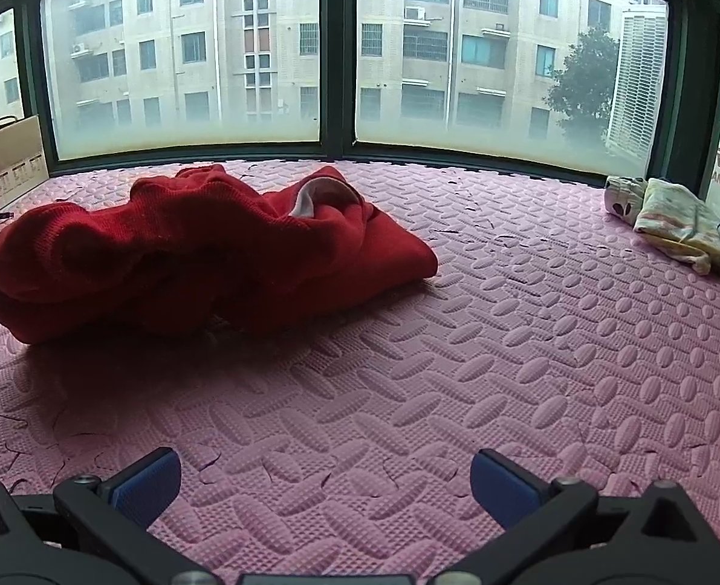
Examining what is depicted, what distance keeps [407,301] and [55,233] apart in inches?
9.25

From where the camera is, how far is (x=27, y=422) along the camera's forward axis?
197 millimetres

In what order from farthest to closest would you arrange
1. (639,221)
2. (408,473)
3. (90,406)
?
(639,221), (90,406), (408,473)

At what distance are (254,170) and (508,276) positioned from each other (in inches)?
16.45

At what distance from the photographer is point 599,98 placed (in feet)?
2.21

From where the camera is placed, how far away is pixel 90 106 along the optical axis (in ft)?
2.36

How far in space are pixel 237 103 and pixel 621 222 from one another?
2.112ft

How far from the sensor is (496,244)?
0.43 m

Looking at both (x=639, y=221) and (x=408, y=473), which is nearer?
(x=408, y=473)

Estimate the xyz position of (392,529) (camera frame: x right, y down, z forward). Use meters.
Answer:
(0.015, 0.095, 0.164)

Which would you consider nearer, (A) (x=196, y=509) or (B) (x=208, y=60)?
(A) (x=196, y=509)

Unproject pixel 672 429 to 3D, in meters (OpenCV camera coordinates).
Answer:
(0.190, 0.075, 0.212)

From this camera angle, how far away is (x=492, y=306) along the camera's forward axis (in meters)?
0.33

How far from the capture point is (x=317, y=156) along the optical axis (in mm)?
721

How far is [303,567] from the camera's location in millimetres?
147

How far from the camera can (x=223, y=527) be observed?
15.9cm

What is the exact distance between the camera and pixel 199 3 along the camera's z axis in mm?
627

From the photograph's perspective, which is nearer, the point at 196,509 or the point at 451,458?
the point at 196,509

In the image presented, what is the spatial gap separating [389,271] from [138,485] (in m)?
0.25

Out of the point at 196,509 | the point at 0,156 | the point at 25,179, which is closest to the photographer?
the point at 196,509

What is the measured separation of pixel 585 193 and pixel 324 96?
0.44 m

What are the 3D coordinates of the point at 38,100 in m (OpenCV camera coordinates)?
(-0.630, -0.414, 0.675)

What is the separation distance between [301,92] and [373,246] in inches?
20.32
